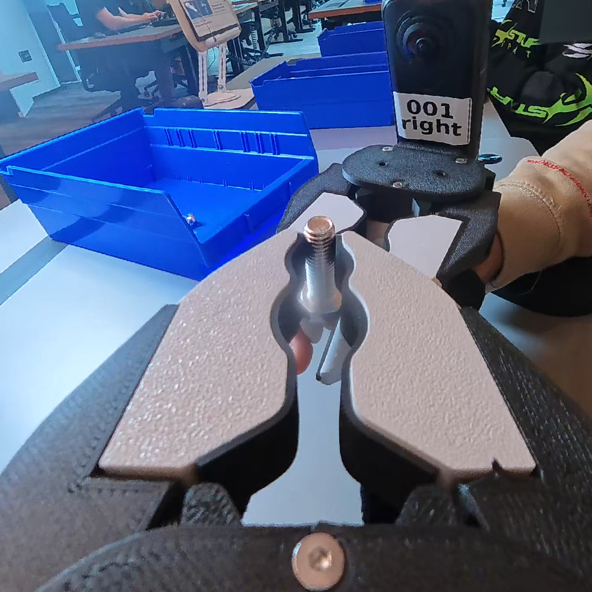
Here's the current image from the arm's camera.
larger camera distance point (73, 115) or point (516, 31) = point (73, 115)
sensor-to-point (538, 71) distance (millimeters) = 800
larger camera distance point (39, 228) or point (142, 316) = point (39, 228)
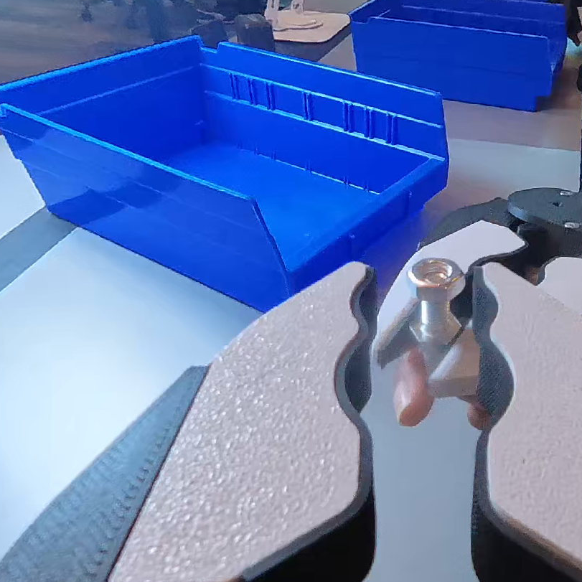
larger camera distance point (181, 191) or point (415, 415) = point (181, 191)
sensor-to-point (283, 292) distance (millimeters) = 382
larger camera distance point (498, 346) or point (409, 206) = point (409, 206)
